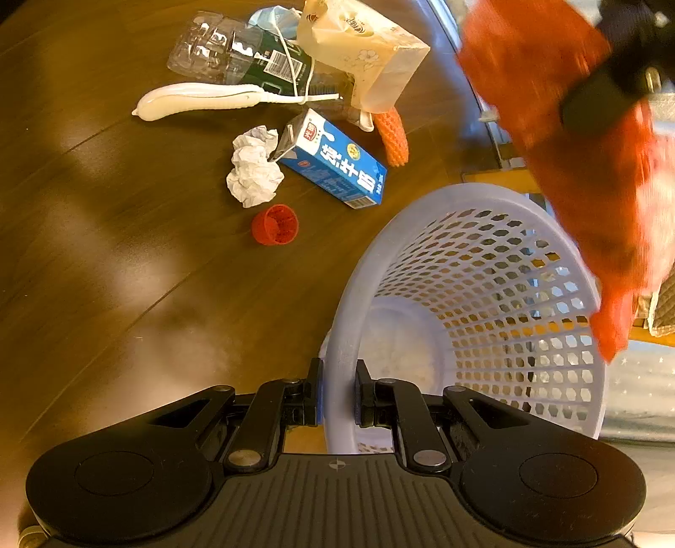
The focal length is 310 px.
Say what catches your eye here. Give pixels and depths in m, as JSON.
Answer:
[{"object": "blue milk carton", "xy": [333, 169], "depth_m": 0.278}]

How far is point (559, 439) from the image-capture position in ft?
0.173

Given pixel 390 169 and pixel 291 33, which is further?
pixel 390 169

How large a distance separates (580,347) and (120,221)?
1.205 feet

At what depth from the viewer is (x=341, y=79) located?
230 mm

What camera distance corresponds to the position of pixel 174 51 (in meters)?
0.165

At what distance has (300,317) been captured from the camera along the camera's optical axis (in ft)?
1.005

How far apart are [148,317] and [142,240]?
0.189 feet

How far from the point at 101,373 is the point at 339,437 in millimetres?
185

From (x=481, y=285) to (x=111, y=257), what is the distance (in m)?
0.287

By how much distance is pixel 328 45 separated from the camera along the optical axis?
201 mm

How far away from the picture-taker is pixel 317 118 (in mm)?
262

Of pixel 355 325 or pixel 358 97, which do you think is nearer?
pixel 355 325

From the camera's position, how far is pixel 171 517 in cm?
3.6

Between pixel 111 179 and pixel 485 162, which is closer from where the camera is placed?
pixel 111 179

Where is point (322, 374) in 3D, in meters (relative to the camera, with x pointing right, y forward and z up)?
(-0.004, 0.118, -0.031)

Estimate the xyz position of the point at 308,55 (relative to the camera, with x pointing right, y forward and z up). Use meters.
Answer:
(-0.022, 0.217, 0.209)

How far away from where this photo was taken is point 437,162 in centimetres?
49.6
